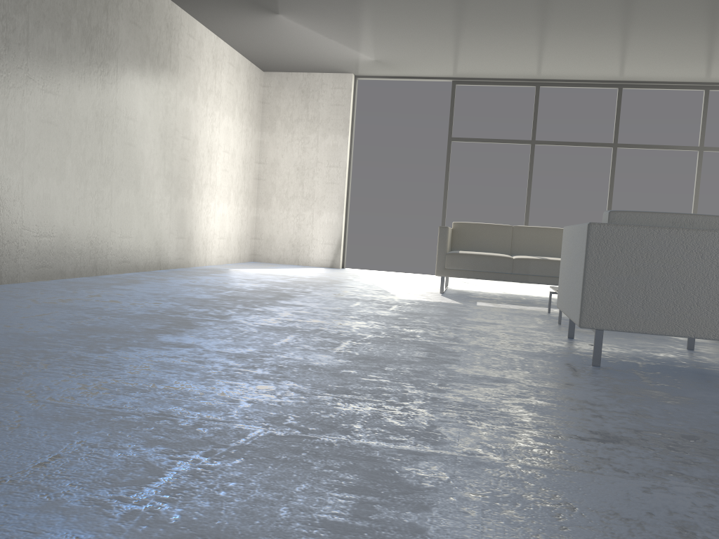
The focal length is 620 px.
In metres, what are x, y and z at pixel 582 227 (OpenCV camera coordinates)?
(0.96, -0.18, 2.68)

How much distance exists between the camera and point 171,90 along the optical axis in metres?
5.87

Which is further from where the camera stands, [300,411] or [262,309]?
[262,309]

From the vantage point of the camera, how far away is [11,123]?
3.95 meters

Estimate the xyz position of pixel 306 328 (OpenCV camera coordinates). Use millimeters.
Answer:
(-260, 291, 3049)

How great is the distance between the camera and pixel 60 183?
4440 millimetres

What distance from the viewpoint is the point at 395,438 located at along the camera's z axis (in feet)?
4.90

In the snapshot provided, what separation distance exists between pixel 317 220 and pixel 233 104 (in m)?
1.78

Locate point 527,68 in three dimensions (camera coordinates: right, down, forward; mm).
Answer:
(1936, -2316, 7167)

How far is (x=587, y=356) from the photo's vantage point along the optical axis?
9.24ft

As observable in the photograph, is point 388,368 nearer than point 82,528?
No

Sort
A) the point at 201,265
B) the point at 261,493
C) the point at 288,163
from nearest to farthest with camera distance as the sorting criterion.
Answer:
the point at 261,493, the point at 201,265, the point at 288,163

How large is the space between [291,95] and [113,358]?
6.50m

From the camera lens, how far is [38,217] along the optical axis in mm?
4257

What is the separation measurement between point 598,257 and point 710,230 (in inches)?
17.1

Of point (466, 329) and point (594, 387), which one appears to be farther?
point (466, 329)

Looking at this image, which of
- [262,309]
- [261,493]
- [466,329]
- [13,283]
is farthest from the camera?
[13,283]

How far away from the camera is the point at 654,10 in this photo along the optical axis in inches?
205

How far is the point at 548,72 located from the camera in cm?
728

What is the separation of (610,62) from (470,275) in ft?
10.3

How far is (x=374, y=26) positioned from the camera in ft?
19.9

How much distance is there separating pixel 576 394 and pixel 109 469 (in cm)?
148

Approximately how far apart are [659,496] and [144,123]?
5193 mm
